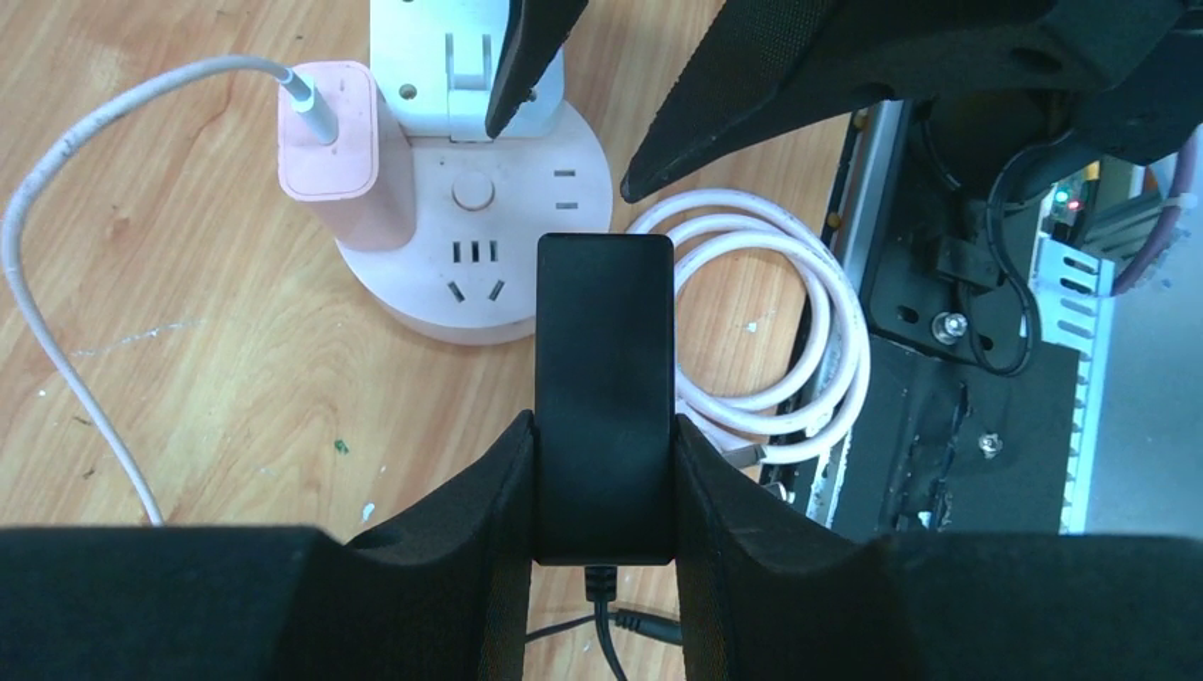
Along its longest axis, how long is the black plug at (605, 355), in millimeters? 69
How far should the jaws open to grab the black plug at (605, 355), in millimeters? 29
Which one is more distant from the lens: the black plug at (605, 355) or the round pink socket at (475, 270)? round pink socket
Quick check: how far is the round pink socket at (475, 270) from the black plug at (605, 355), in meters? 0.101
